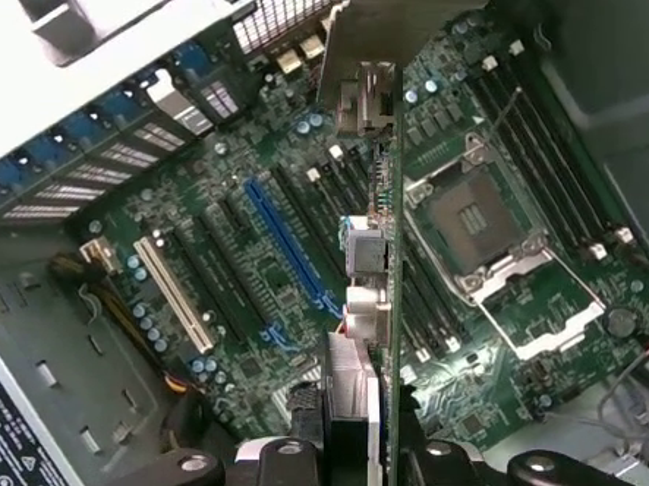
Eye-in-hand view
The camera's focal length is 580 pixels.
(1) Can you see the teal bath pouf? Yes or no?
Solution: no
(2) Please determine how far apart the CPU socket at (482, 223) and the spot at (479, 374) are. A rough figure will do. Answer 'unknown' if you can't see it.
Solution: Estimated: 104 millimeters.
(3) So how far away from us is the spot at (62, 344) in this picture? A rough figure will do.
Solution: I'd estimate 303 millimeters.
